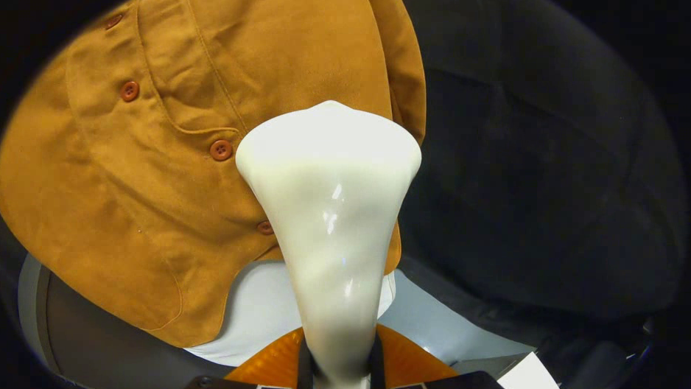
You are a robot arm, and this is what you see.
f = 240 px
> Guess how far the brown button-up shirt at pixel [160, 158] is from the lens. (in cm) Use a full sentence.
The distance between the lens and the brown button-up shirt at pixel [160, 158] is 11.4 cm.
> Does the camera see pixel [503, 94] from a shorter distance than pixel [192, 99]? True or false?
false
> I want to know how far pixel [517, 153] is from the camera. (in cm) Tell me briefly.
Along the camera's viewing axis, pixel [517, 153] is 38.2 cm out.
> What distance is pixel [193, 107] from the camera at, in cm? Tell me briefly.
The camera's distance to pixel [193, 107] comes out to 11.6 cm.
